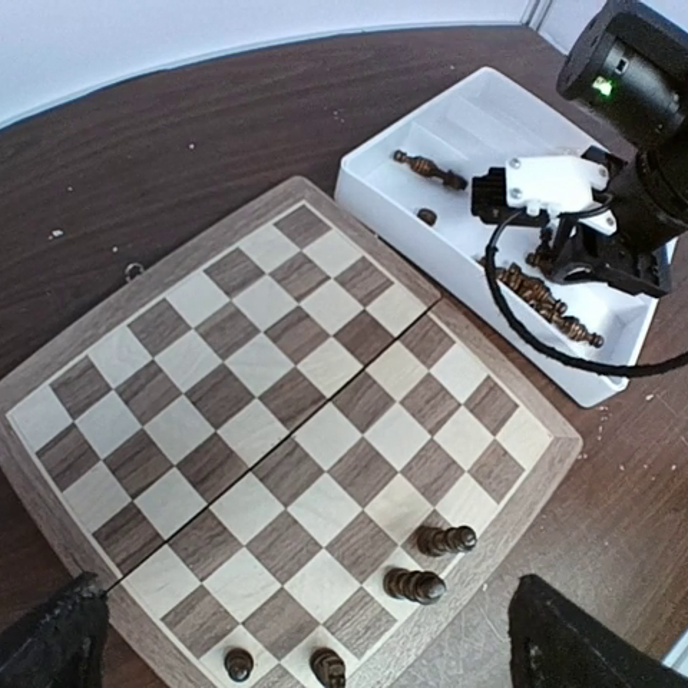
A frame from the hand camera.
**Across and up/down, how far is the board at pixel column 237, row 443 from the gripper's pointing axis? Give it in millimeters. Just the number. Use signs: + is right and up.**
[-41, -66]

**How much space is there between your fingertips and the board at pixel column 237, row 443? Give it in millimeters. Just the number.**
177

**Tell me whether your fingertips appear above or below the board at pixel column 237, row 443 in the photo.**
below

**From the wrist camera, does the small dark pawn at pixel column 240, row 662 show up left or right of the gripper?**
left

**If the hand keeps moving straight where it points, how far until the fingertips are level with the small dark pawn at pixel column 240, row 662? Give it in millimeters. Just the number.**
63

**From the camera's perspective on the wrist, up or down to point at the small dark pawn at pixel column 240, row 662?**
down

